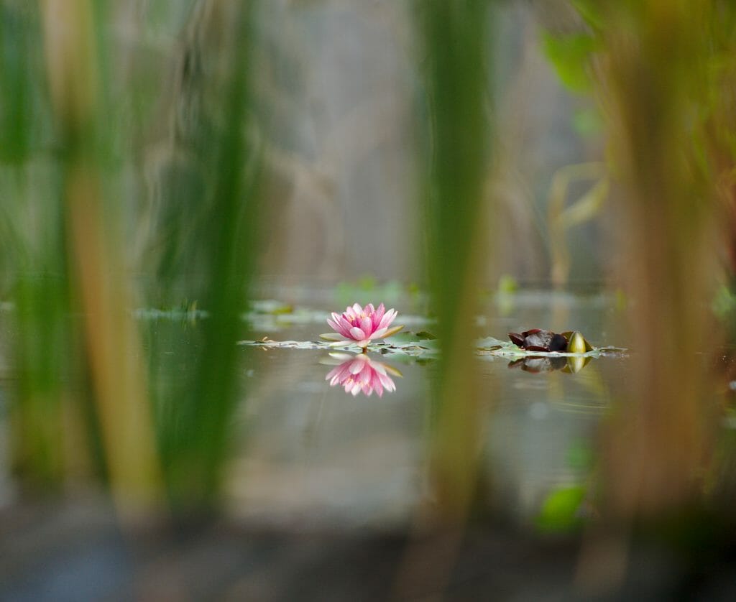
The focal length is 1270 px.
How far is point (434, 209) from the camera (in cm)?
81.2
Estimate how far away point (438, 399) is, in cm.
81.9
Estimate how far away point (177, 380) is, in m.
0.86
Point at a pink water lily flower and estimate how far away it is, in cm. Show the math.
Location: (363, 324)
Edge pixels: (322, 335), (402, 326)
Span in pixels = √((402 − 322)² + (335 − 326)²) = 81 px
Actual span ≈ 11.3 cm
Distance = focal length × actual span ÷ span in pixels = 1270 × 11.3 ÷ 81 = 177.2 cm
